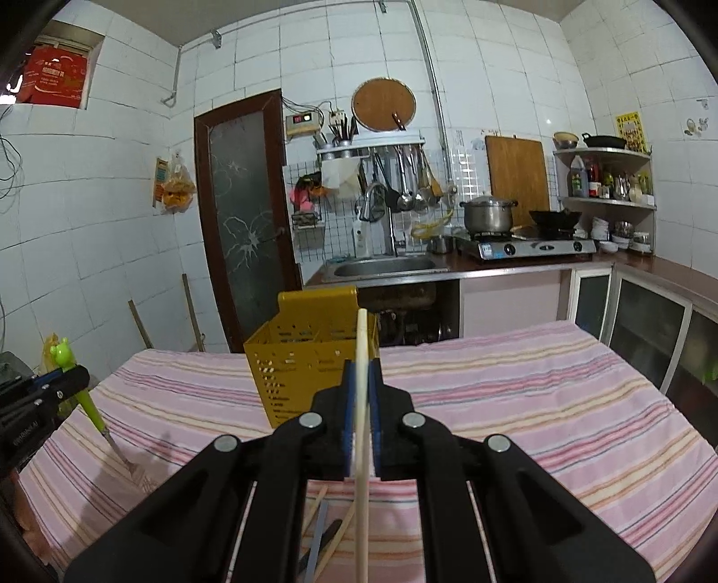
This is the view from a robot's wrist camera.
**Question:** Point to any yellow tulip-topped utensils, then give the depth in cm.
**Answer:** I can't see the yellow tulip-topped utensils here.

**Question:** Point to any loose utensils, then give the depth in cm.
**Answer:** column 323, row 529, 18.0 cm

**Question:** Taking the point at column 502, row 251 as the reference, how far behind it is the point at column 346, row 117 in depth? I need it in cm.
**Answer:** ~29.8 cm

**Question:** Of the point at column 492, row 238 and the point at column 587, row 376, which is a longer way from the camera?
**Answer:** the point at column 492, row 238

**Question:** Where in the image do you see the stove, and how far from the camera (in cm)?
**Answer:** column 530, row 247, 103.5 cm

